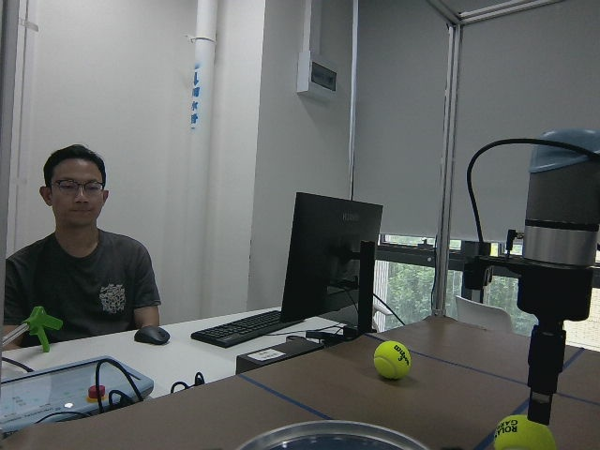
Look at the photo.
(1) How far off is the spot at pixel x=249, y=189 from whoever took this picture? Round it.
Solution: Close to 2.4 metres.
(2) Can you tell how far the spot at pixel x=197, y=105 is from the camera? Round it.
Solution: I'd estimate 2.5 metres.
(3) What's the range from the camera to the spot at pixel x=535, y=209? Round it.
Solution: About 0.5 metres from the camera.
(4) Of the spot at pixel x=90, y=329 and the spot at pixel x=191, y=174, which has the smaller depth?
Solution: The spot at pixel x=90, y=329 is closer to the camera.
